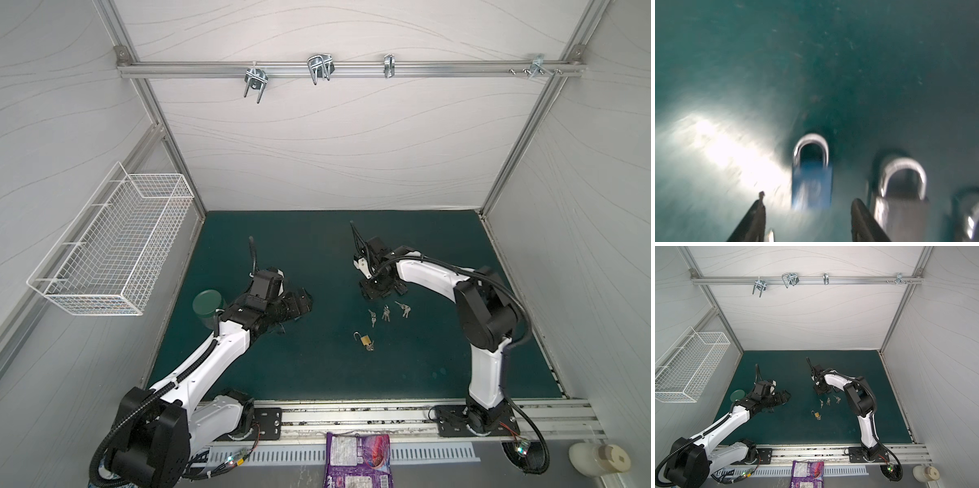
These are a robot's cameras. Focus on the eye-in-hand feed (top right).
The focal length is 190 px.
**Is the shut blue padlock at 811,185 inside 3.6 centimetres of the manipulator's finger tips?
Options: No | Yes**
Yes

